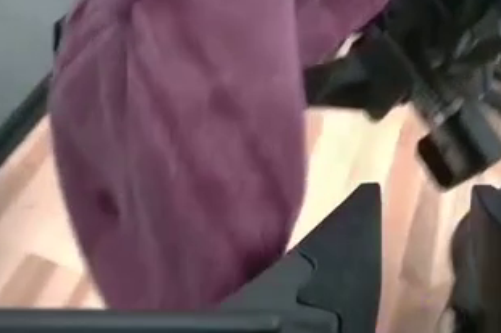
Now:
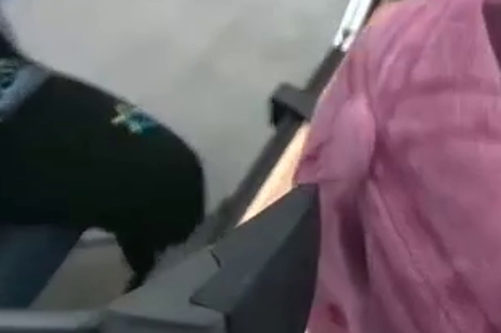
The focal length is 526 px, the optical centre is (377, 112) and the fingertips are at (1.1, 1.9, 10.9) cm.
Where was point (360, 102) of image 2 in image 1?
out of view
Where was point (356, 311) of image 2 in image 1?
[124, 177]
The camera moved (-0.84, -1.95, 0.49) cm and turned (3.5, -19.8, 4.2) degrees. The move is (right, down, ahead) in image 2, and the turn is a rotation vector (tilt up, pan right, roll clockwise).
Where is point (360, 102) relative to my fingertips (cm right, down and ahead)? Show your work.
Match in image 1: out of view, so can't triangulate
Depth ~ 11.1 cm
Right of the camera = (x - centre x) * depth / focal length = (360 - 377) * 11.1 / 526 = -0.4 cm
Down from the camera = (y - centre y) * depth / focal length = (102 - 112) * 11.1 / 526 = -0.2 cm
From the fingertips = (right, down, depth) - fingertips = (-0.4, -0.2, 11.1) - (1.1, 1.9, 10.9) = (-1.5, -2.1, 0.2) cm
Between the fingers? no
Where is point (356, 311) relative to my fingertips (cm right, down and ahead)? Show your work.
Match in image 1: (124, 177)
Lens distortion: small
With the camera's turn undone = (124, 177) rotated by (-3.5, 19.8, -4.2) degrees = (327, 213)
Disparity in y = 213 - 311 = -98 px
Pixels from centre = 213 - 112 = 101 px
Depth = (focal length * move down - pixels from centre * move ahead) / disparity = (526 * (-1.95) - 101 * 0.49) / (-98) = (-1025.7 - 49.49) / (-98) = -1075.19 / (-98) = 11.0 cm
Right of the camera = (x - centre x) * depth / focal length = (356 - 377) * 11.0 / 526 = -0.4 cm
Down from the camera = (y - centre y) * depth / focal length = (311 - 112) * 11.0 / 526 = 4.2 cm
From the fingertips = (right, down, depth) - fingertips = (-0.4, 4.2, 11.0) - (1.1, 1.9, 10.9) = (-1.5, 2.3, 0.1) cm
Between the fingers? no
